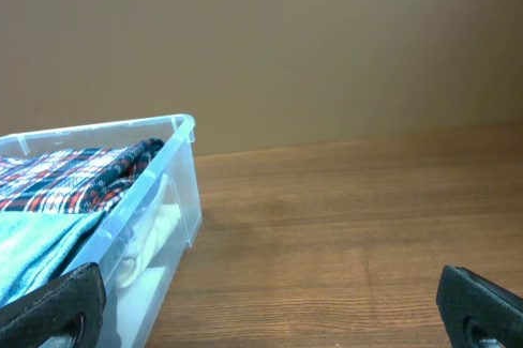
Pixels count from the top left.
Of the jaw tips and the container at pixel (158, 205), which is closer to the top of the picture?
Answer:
The container at pixel (158, 205).
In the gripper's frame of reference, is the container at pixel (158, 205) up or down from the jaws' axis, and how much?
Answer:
0.101 m down.
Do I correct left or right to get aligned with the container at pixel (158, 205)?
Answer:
left
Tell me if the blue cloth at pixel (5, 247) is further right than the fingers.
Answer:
No.
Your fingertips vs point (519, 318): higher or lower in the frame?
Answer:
Higher.
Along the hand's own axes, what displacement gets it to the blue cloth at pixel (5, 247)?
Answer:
0.182 m to the left, 0.080 m down, 0.108 m forward.
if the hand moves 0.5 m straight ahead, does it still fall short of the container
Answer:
No.
